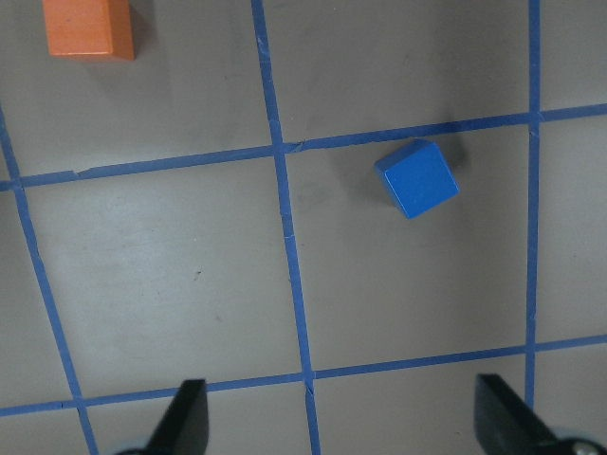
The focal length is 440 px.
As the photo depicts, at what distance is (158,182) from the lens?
412 millimetres

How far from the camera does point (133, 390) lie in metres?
0.47

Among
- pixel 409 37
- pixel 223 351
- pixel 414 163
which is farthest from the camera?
pixel 223 351

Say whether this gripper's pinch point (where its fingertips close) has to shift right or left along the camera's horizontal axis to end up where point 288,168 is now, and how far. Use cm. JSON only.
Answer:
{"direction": "left", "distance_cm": 2.7}

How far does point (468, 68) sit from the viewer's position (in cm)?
39.2

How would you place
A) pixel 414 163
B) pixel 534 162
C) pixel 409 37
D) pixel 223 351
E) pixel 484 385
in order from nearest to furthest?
pixel 484 385 < pixel 414 163 < pixel 409 37 < pixel 534 162 < pixel 223 351

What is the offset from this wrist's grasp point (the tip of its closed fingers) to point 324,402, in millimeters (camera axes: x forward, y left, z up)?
(316, -9, -131)

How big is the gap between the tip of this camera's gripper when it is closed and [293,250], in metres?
0.28

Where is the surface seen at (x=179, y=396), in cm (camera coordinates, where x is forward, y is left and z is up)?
(13.2, 3.8, -5.1)

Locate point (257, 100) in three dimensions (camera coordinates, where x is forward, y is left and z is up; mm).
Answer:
(395, 43, 114)

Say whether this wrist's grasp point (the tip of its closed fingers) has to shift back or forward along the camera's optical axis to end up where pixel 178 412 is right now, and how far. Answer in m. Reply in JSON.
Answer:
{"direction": "back", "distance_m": 0.038}

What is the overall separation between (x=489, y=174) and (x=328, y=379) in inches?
10.42

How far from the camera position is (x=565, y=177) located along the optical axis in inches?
16.51

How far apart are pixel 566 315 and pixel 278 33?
1.310 ft

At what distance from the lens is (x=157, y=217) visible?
0.42 metres

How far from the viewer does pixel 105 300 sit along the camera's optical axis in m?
0.44

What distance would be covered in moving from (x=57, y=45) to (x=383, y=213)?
1.004 ft

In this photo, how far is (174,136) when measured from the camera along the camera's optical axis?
0.40 m

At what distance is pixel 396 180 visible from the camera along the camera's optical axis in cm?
36.5

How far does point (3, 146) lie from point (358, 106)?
32.5cm

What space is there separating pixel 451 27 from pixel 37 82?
36.7 cm

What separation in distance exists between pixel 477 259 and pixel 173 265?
0.987ft

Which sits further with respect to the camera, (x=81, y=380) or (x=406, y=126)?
(x=81, y=380)

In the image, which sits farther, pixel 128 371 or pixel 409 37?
pixel 128 371

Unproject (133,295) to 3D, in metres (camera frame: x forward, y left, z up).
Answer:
(0.440, 0.172, -0.068)

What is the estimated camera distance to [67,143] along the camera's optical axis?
0.40m
